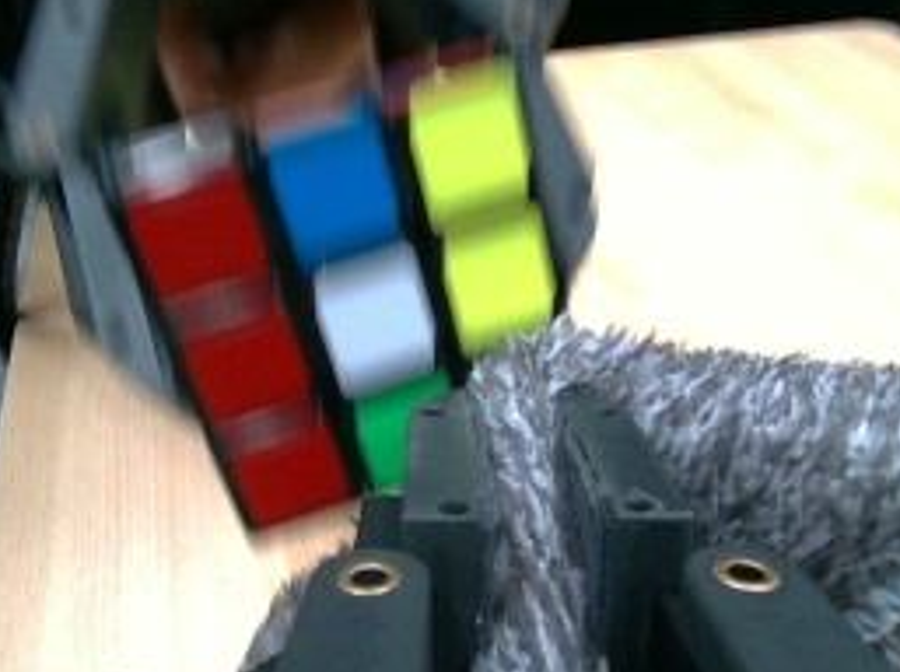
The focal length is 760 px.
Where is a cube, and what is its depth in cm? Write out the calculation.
Location: (341, 278)
Endpoints: (355, 256), (397, 382)
Size in pixels = √((397 - 355)² + (382 - 256)²) = 133 px
Physical size ≈ 2.0 cm
Distance from the camera = focal length × physical size / size in pixels = 760 × 2.0 / 133 = 11.4 cm
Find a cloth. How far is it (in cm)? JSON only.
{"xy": [796, 488], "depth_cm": 8.3}
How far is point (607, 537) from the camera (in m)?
0.074
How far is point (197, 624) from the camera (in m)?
0.214
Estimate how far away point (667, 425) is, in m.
0.091
